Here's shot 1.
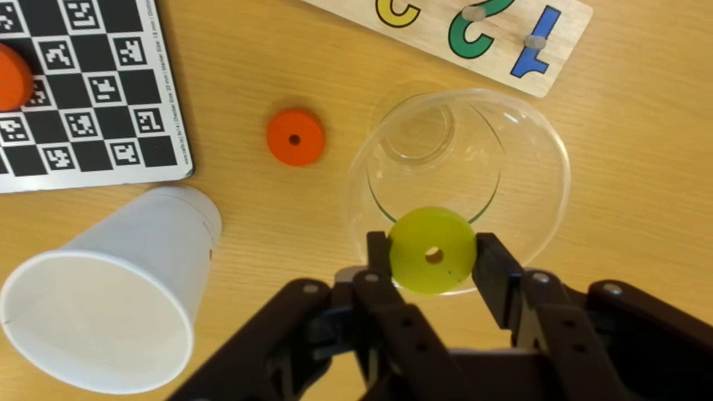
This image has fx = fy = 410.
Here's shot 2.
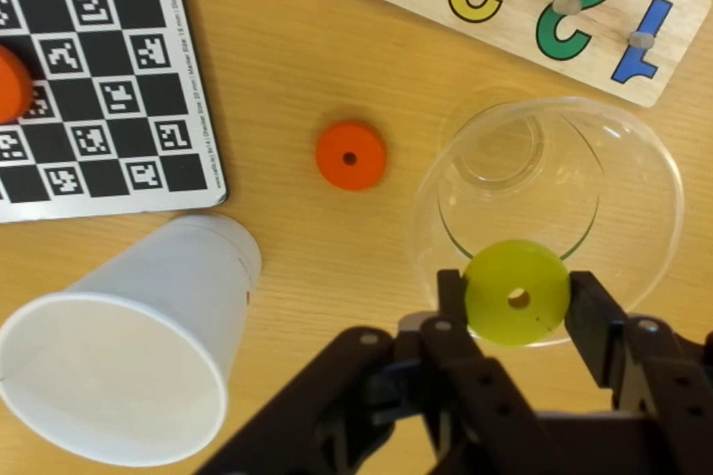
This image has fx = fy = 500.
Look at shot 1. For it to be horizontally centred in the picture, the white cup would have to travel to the right.
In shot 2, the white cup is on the left.
